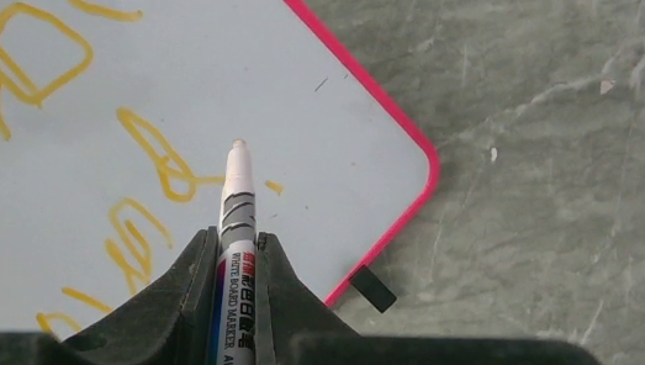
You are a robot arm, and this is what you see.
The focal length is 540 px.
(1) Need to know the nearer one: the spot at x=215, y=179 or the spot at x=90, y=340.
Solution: the spot at x=90, y=340
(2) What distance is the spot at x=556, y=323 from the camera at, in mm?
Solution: 316 mm
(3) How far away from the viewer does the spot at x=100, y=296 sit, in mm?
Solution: 259 mm
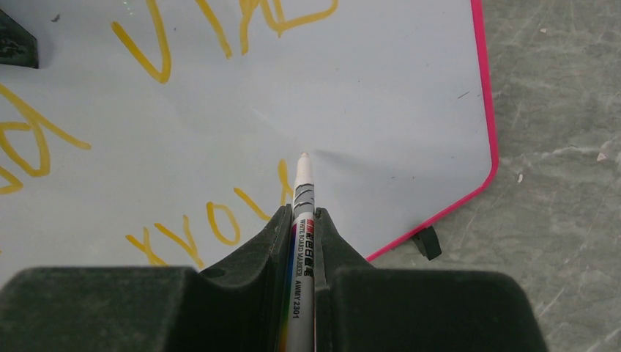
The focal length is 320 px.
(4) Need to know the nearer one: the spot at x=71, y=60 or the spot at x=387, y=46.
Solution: the spot at x=71, y=60
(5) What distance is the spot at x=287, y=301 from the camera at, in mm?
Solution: 94 mm
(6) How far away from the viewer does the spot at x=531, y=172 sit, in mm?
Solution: 290 mm
